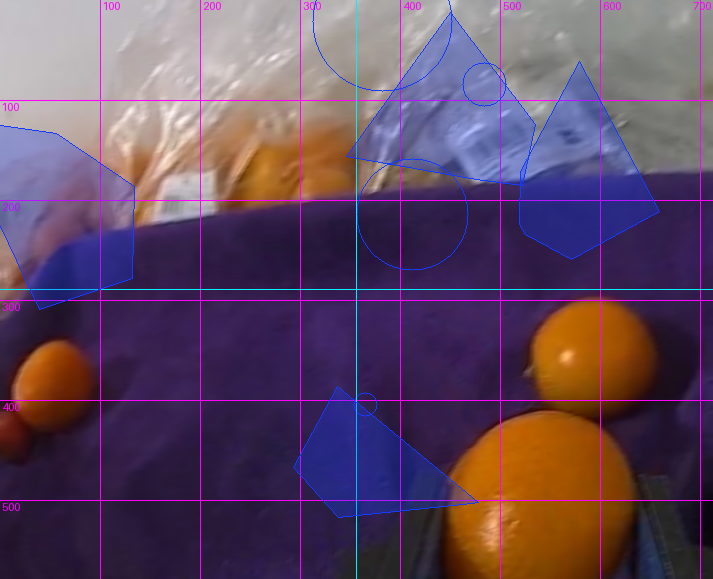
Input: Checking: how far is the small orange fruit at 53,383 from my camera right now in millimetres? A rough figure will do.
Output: 266
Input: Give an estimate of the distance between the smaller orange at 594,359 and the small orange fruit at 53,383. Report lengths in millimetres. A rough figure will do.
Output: 220
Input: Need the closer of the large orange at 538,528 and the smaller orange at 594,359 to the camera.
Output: large orange
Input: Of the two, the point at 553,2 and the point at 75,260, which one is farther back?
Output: point at 75,260
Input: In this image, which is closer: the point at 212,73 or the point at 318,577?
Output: point at 318,577
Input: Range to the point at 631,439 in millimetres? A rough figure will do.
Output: 164
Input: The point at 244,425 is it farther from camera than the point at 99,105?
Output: no
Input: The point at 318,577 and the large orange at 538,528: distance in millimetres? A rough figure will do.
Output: 100
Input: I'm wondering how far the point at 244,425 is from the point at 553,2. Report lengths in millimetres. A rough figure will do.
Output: 212
